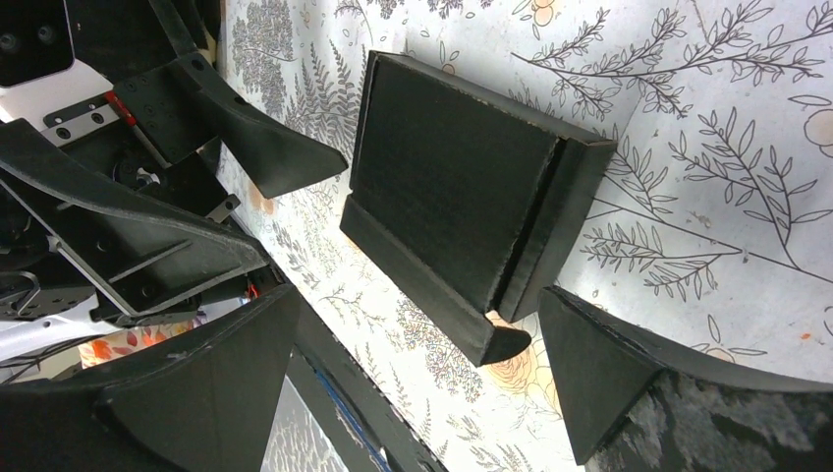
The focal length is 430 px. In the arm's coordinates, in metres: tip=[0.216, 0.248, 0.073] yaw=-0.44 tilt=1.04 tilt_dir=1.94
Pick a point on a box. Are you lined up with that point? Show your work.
Box: at (475, 174)
Spot straight below the gripper: (486, 273)
Offset right in the image ≈ -0.007 m
Offset up in the image ≈ 0.039 m
Image right, in the arm's axes = (cos(yaw), sin(yaw)) = (cos(-0.44), sin(-0.44)) = (0.905, -0.426)
Image up, in the arm's axes = (-sin(yaw), cos(yaw)) = (0.426, 0.905)
Move = offset right × image right + offset up × image up = -0.007 × (0.905, -0.426) + 0.039 × (0.426, 0.905) = (0.010, 0.038) m
New position = tip + move = (0.216, 0.248) + (0.010, 0.038) = (0.226, 0.286) m
Distance to move = √(0.010² + 0.038²) = 0.039 m
Lined up (within 0.02 m)? 0.039 ≥ 0.02, so no
